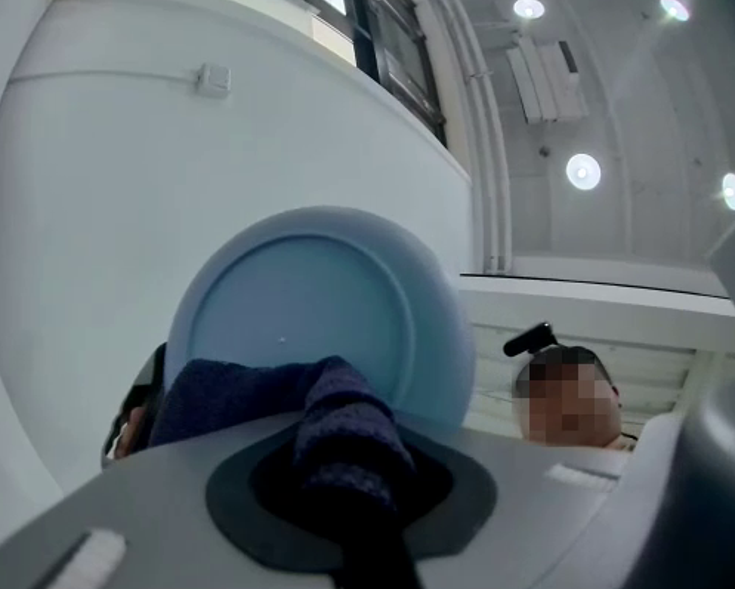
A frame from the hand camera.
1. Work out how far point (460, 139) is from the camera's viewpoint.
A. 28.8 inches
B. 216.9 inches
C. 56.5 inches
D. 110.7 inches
D
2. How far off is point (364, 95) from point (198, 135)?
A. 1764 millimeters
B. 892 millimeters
B
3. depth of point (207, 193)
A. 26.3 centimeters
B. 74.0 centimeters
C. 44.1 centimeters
C
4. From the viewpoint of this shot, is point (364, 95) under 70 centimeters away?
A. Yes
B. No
B
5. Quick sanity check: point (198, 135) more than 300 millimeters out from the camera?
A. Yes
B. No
A
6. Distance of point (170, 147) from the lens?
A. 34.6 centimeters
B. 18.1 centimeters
A
